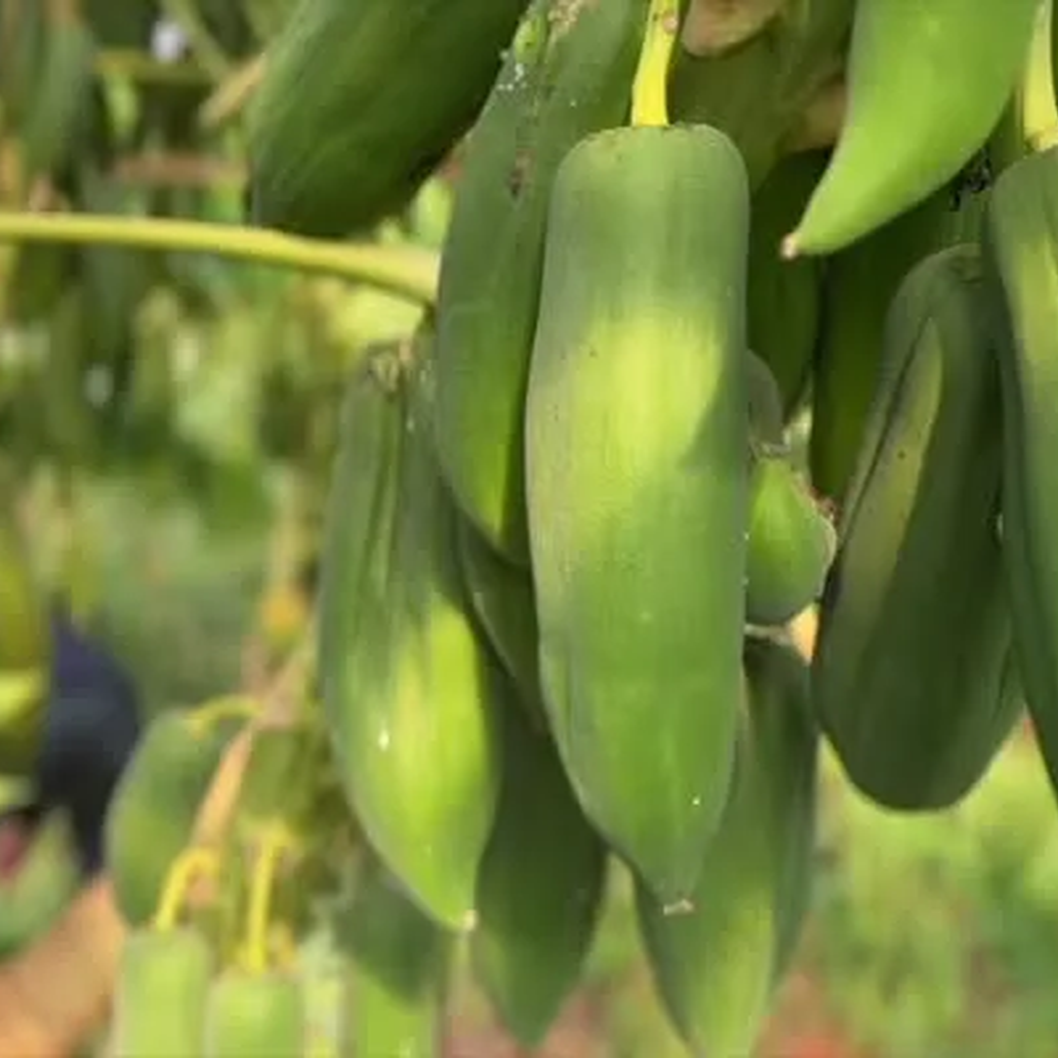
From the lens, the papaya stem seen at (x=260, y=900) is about 5.8 feet away.
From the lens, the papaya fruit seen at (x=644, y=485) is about 4.3 feet away.
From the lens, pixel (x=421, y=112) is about 4.8 feet away.
